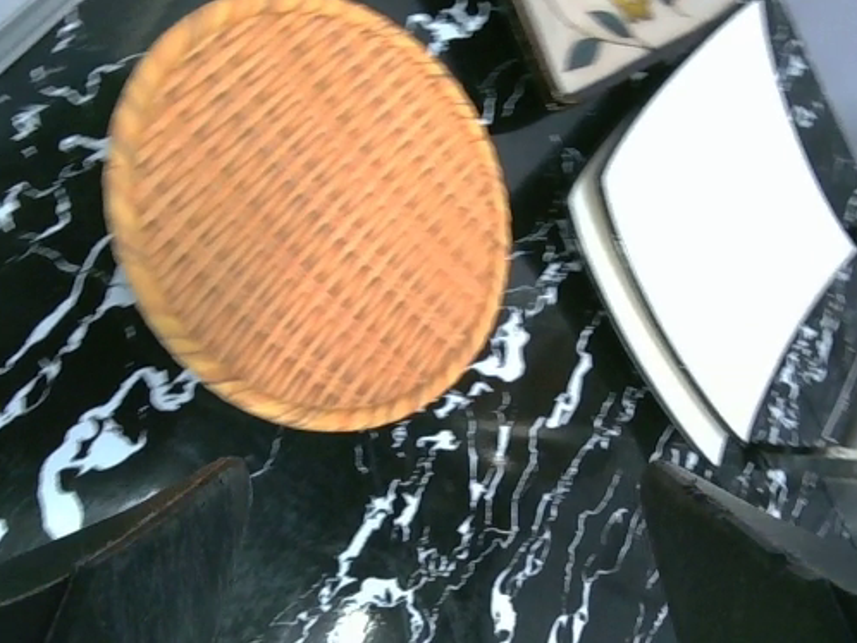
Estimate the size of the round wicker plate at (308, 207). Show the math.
True size ≈ 17.3 cm
Edge pixels: (205, 5), (409, 411)
Size in the image = √((409 − 205)² + (411 − 5)²) = 454 px
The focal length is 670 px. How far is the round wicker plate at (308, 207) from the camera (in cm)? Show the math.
Depth = focal length × true size ÷ size in the image = 670 × 17.3 ÷ 454 = 25.5 cm
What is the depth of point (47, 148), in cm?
23.2
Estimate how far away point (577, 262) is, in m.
0.394
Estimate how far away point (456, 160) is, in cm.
31.7
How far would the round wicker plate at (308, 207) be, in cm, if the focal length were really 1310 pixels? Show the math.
Depth = focal length × true size ÷ size in the image = 1310 × 17.3 ÷ 454 = 49.9 cm
